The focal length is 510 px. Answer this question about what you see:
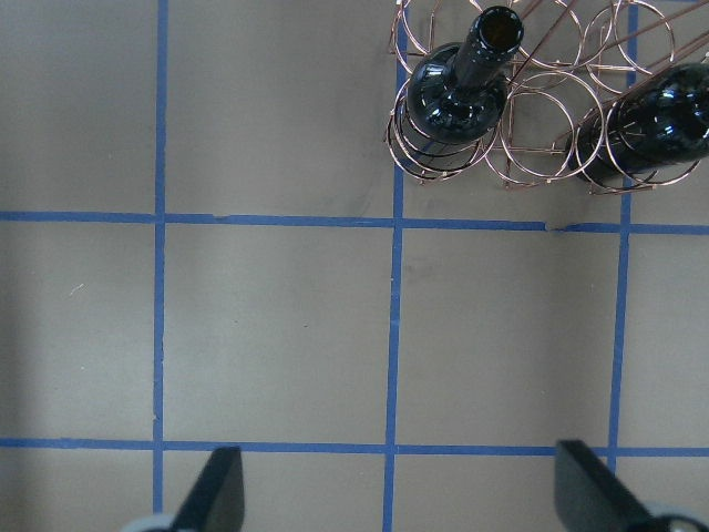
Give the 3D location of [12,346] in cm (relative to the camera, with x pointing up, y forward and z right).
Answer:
(-8.8, 53.2, -36.4)

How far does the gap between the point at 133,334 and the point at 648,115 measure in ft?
1.675

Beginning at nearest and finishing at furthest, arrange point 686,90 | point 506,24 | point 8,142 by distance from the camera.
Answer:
point 506,24 < point 686,90 < point 8,142

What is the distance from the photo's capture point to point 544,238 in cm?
53.7

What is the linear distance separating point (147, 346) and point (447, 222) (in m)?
0.338

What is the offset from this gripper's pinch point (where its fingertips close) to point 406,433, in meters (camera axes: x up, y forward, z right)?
(-0.123, 0.387, 0.037)

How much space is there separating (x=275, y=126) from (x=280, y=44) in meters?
0.082

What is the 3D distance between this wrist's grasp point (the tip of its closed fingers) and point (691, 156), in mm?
345

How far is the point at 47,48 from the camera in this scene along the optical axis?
51.4 cm

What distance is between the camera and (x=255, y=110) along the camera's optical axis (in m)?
0.523

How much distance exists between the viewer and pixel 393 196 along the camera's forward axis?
0.531 m

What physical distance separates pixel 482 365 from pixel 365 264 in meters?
0.165

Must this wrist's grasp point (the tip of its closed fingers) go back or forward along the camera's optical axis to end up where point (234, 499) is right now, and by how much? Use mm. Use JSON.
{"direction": "back", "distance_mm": 25}

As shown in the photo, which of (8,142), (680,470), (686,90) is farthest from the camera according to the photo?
(680,470)

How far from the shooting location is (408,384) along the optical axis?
54.3 centimetres

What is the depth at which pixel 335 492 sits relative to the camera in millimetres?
549

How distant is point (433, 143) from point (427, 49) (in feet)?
0.596

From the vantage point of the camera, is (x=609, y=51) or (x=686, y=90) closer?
(x=686, y=90)

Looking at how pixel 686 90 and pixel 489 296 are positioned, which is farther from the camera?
pixel 489 296

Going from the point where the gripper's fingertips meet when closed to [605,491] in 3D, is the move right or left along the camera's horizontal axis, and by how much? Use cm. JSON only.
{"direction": "right", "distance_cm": 4.5}

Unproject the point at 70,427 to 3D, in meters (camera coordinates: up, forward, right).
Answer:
(-0.174, 0.538, -0.307)

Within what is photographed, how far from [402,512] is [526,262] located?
30.0 cm

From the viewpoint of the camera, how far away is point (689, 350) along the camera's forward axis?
1.795ft

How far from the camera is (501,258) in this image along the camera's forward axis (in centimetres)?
53.7

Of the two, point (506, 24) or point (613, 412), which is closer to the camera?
point (506, 24)

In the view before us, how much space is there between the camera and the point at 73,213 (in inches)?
20.67

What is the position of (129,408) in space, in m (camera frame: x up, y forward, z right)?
(-0.154, 0.538, -0.245)
